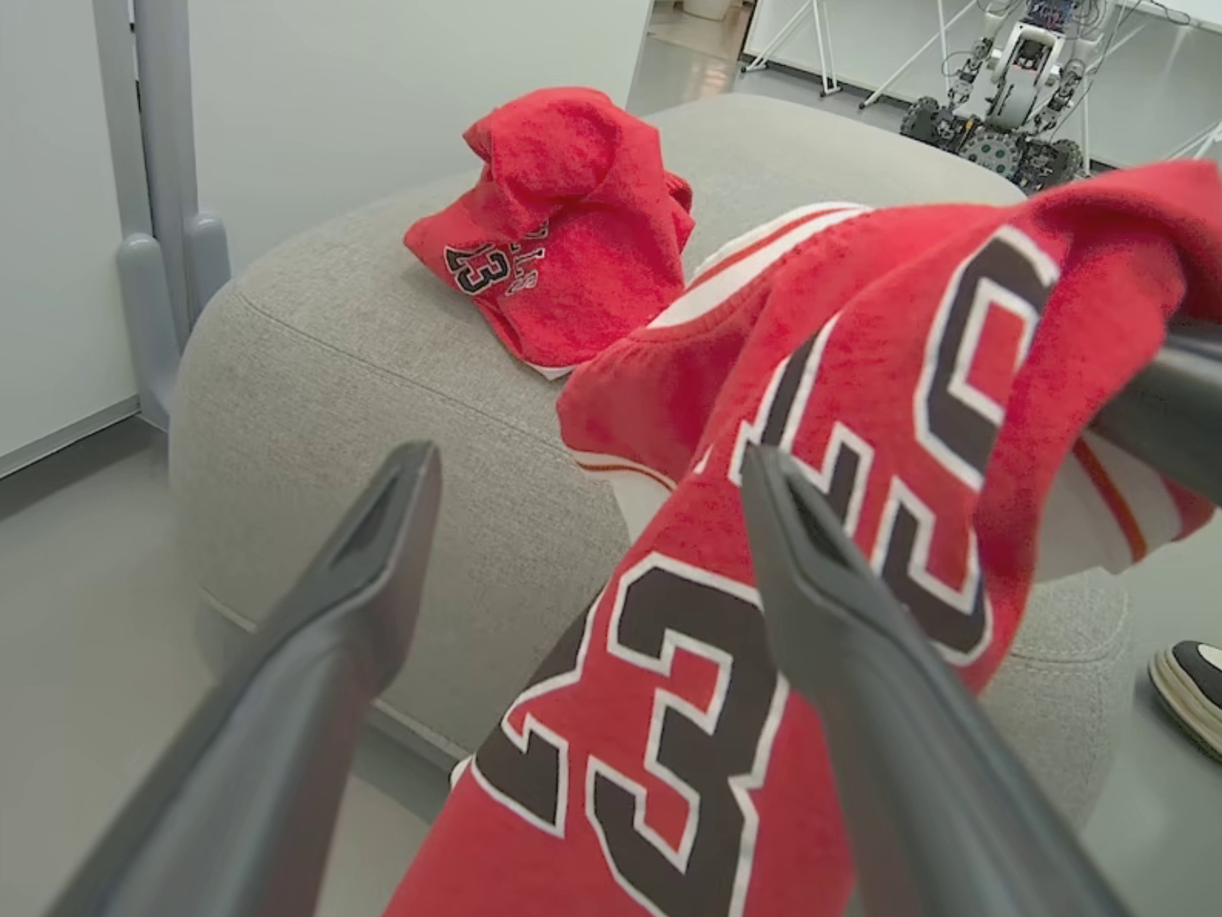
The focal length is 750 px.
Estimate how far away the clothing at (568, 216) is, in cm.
38.1
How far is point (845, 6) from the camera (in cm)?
351.7
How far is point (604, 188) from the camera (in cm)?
35.4
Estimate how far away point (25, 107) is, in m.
0.519
